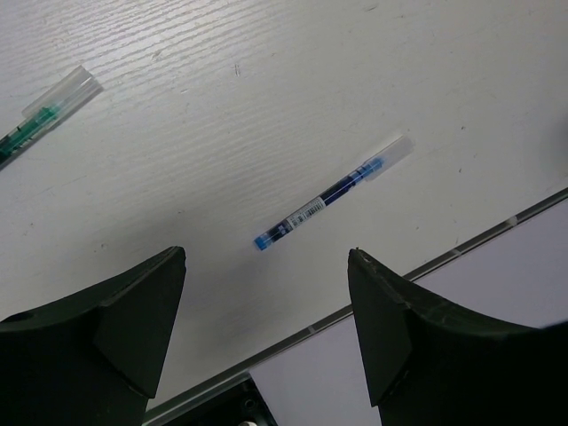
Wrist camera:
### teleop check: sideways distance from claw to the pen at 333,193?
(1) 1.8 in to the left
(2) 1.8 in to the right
2

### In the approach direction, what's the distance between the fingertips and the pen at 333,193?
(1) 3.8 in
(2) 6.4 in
1

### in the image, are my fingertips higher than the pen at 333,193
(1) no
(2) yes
1

